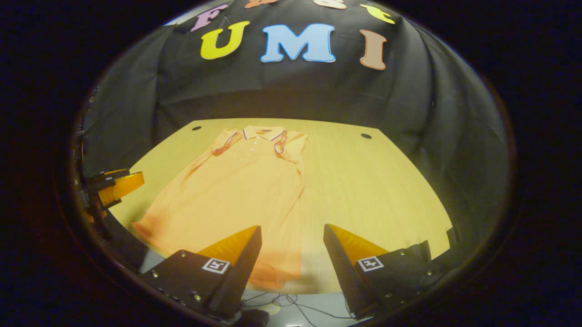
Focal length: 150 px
Prompt: Can you tell how far the surface at (238, 133) is from the camera? No need to be exact.
Response: 496 mm.

Prompt: Depth of the surface at (353, 190) from the viewer? No need to be exact.
Response: 325 mm.

Prompt: If I drew a straight line from the surface at (398, 225) to the surface at (194, 84), how long would it be? No need to be exact.
Response: 1109 mm.

Prompt: When you look at this picture and think about how far things are from the camera, which would you say is nearer, the surface at (398, 225) or the surface at (369, 192)?
Response: The surface at (398, 225).

Prompt: For this image, determine the depth of the surface at (210, 131). No need to be exact.
Response: 575 mm.

Prompt: Give me the depth of the surface at (194, 84). No need to be exact.
Response: 560 mm.

Prompt: Quick one: depth of the surface at (388, 91)? No need to be exact.
Response: 529 mm.

